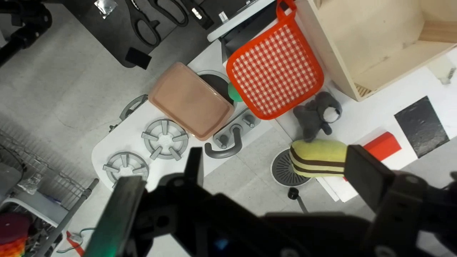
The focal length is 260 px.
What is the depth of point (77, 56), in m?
1.138
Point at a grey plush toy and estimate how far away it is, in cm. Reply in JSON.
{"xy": [314, 115], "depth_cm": 34.4}
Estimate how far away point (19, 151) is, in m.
1.249
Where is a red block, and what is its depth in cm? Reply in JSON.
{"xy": [381, 146], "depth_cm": 37.9}
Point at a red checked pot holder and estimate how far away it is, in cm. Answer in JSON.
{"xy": [275, 73], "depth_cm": 34.4}
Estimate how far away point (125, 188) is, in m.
0.107
